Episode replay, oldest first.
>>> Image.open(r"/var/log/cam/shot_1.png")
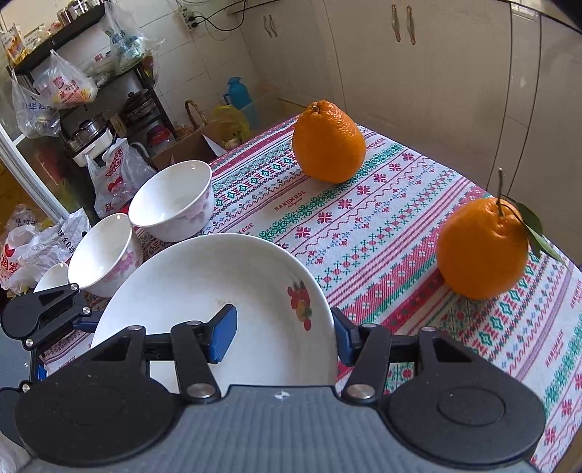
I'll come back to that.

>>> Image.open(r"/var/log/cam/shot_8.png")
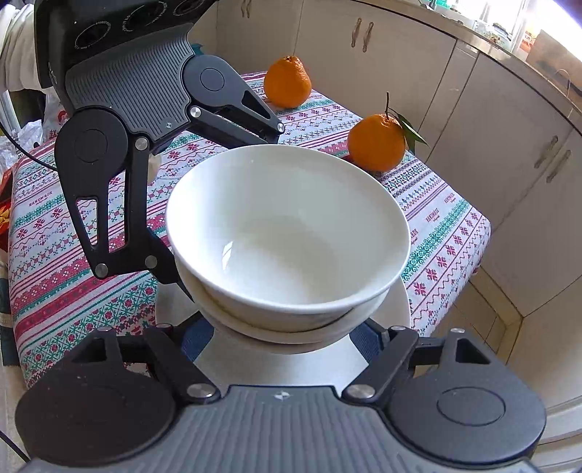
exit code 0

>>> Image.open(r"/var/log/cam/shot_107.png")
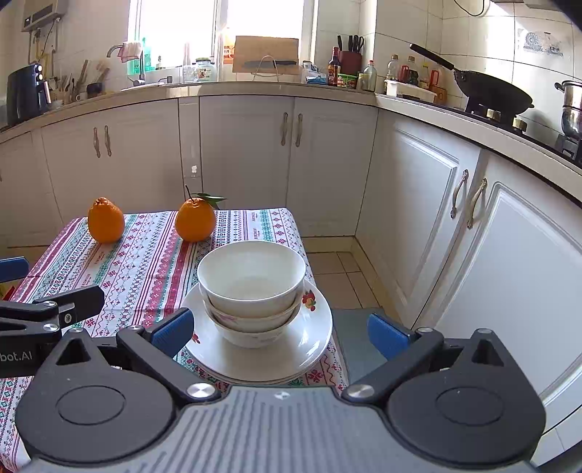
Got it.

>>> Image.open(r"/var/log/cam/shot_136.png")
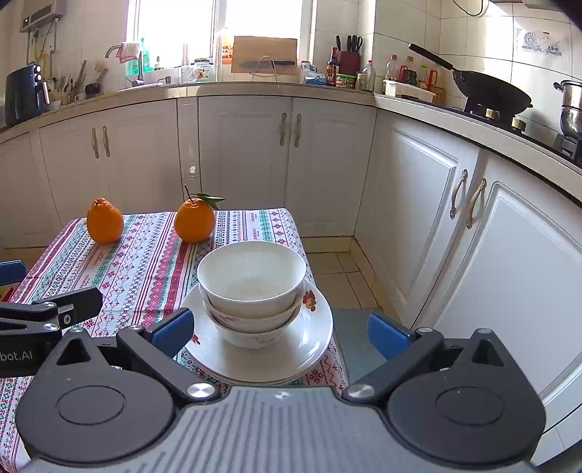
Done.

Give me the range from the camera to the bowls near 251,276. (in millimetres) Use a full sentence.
From where the picture was taken, the bowls near 251,276 are about 308 mm away.
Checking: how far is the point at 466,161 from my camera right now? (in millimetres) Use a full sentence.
The estimated depth of the point at 466,161 from the camera is 563 mm.
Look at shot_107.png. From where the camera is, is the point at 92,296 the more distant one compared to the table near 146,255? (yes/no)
No
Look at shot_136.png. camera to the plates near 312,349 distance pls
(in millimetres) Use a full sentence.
The range from the camera to the plates near 312,349 is 287 mm.
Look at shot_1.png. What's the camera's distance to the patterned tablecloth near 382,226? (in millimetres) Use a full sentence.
In camera coordinates, the patterned tablecloth near 382,226 has a depth of 255 mm.
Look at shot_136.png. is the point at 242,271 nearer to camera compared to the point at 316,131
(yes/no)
Yes
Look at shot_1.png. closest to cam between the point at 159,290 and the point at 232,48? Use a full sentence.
Out of the point at 159,290 and the point at 232,48, closest to the camera is the point at 159,290.
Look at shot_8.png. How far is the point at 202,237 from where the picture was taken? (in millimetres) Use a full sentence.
The point at 202,237 has a depth from the camera of 128 mm.
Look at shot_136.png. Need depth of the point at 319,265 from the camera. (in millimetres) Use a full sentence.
The image puts the point at 319,265 at a depth of 1348 mm.
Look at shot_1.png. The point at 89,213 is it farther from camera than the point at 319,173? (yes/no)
Yes
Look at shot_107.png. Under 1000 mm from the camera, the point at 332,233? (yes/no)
No
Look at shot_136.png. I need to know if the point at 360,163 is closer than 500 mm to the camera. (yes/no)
No
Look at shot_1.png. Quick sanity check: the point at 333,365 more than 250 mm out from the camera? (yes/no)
No
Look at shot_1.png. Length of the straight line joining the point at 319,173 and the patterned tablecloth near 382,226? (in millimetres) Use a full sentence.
Measured in 3D, the distance from the point at 319,173 to the patterned tablecloth near 382,226 is 90 mm.
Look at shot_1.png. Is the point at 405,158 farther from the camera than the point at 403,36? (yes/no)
No
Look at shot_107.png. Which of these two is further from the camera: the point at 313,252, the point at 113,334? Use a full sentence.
Depth comparison of the point at 313,252 and the point at 113,334: the farther is the point at 313,252.
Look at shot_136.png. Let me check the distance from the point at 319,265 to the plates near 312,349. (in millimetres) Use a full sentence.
The real-world distance between the point at 319,265 and the plates near 312,349 is approximately 1073 mm.
